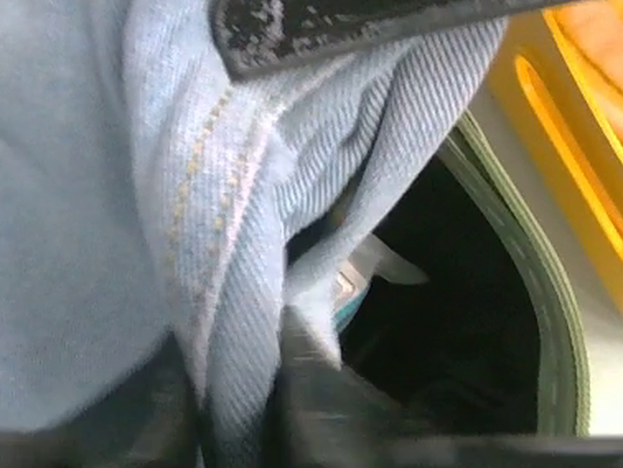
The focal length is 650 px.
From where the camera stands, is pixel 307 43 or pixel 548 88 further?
pixel 548 88

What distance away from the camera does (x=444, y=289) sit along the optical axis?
22.4 centimetres

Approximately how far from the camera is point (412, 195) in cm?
20.4

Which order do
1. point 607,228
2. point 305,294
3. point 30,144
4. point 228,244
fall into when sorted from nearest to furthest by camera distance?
point 228,244
point 305,294
point 30,144
point 607,228

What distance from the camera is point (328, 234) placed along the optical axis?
0.124 m

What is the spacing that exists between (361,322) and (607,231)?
0.285ft

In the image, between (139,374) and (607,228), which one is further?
(607,228)

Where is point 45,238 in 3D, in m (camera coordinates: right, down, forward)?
(-0.065, 0.001, 0.154)

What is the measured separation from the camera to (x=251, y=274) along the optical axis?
0.099m

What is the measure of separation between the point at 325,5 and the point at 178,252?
45 millimetres

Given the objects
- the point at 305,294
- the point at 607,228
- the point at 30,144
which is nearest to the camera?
the point at 305,294

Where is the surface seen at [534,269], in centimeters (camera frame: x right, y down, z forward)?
(5.7, 0.9, 17.1)

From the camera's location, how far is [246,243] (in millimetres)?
99

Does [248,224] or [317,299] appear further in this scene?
[317,299]

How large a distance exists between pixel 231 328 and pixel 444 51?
2.27 inches

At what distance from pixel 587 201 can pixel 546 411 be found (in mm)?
75

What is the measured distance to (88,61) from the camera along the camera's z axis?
5.67 inches

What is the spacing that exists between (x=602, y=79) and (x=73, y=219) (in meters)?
0.205

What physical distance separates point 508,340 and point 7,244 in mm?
142

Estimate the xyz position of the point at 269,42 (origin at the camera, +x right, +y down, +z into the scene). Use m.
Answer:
(-0.007, -0.031, 0.103)

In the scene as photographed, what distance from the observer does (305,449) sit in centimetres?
7.2

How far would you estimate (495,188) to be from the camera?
0.169 metres

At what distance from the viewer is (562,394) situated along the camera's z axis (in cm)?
16.9
